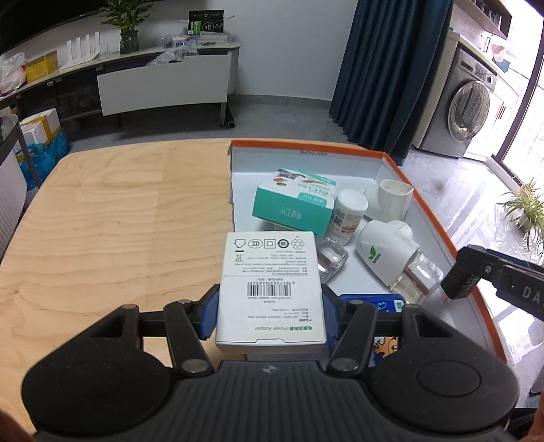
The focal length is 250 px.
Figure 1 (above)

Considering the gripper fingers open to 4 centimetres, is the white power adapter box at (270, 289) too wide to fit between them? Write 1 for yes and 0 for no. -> 1
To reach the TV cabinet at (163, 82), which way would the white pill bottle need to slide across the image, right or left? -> Left
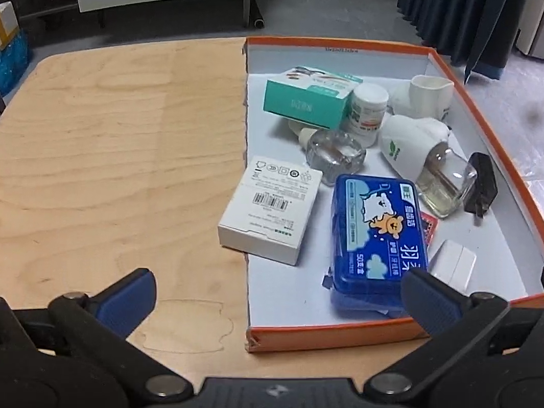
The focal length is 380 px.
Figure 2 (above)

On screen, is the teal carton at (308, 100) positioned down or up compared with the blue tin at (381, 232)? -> Up
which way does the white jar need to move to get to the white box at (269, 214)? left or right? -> Left
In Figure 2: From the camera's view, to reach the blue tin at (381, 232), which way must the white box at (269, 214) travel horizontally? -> Right
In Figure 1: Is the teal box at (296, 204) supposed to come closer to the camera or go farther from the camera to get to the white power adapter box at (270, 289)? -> Closer
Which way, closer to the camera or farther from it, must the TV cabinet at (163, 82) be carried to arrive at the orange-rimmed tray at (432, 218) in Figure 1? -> Closer
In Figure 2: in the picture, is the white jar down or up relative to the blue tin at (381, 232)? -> Up
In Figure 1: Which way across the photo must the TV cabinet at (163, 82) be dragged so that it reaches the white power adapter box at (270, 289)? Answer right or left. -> Right
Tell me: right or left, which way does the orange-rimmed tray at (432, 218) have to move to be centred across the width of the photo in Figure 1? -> Left
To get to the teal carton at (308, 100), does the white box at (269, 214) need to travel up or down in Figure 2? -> Up
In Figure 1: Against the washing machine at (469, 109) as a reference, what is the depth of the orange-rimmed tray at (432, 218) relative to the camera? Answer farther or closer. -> Closer
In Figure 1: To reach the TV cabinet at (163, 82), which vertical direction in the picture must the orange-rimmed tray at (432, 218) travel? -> Up
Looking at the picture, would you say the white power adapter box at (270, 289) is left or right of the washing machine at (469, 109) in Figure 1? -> Left
